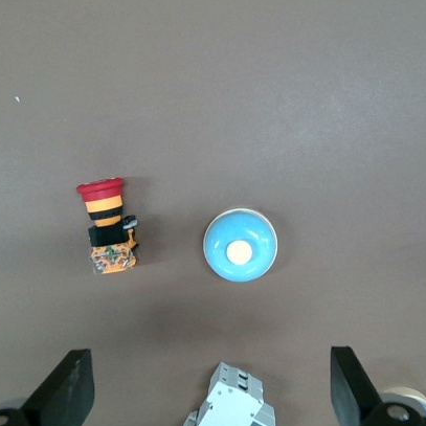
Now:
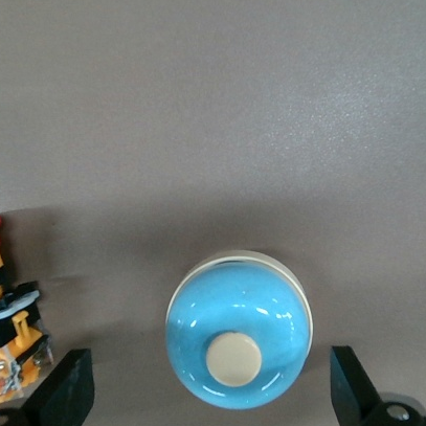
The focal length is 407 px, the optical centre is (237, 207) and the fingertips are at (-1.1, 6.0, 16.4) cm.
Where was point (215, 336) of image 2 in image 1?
[230, 242]
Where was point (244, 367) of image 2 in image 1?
[243, 256]
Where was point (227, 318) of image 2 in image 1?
[236, 235]
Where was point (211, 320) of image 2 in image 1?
[229, 236]
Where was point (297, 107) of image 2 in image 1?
[279, 136]
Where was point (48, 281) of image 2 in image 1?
[142, 215]
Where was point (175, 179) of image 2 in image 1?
[213, 167]
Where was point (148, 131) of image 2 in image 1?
[202, 141]
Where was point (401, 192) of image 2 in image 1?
[327, 183]
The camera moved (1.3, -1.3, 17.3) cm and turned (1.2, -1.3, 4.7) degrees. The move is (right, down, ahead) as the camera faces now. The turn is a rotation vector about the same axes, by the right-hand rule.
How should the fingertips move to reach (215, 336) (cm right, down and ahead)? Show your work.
Same point in image 1: (230, 242)
Lens distortion: small
Corrected for the turn = (230, 242) rotated by (-1.2, 1.3, -4.7) degrees = (242, 251)
Shift in y = 251 - 336 = -85 px
Pixels from centre = 251 - 207 = 44 px
Depth = (focal length · move down - pixels from centre · move ahead) / shift = (407 · (-1.3) - 44 · 17.3) / (-85) = (-529.1 - 761.2) / (-85) = -1290.3 / (-85) = 15.2 cm
Right of the camera = (x - centre x) · depth / focal length = (215 - 237) · 15.2 / 407 = -0.8 cm
Down from the camera = (y - centre y) · depth / focal length = (336 - 207) · 15.2 / 407 = 4.8 cm
From the fingertips = (right, down, depth) - fingertips = (-0.8, 4.8, 15.2) - (-1.1, 6.0, 16.4) = (0.3, -1.2, -1.2) cm
Is that point where the fingertips would close? maybe
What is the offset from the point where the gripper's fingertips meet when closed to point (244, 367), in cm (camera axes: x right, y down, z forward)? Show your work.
Same point in image 1: (243, 256)
Lens distortion: small
Corrected for the turn = (243, 256) rotated by (-1.2, 1.3, -4.7) degrees = (257, 264)
Shift in y = 264 - 367 = -103 px
Pixels from centre = 264 - 207 = 57 px
Depth = (focal length · move down - pixels from centre · move ahead) / shift = (407 · (-1.3) - 57 · 17.3) / (-103) = (-529.1 - 986.1) / (-103) = -1515.2 / (-103) = 14.7 cm
Right of the camera = (x - centre x) · depth / focal length = (244 - 237) · 14.7 / 407 = 0.3 cm
Down from the camera = (y - centre y) · depth / focal length = (367 - 207) · 14.7 / 407 = 5.8 cm
From the fingertips = (right, down, depth) - fingertips = (0.3, 5.8, 14.7) - (-1.1, 6.0, 16.4) = (1.4, -0.2, -1.7) cm
Is that point where the fingertips would close? yes
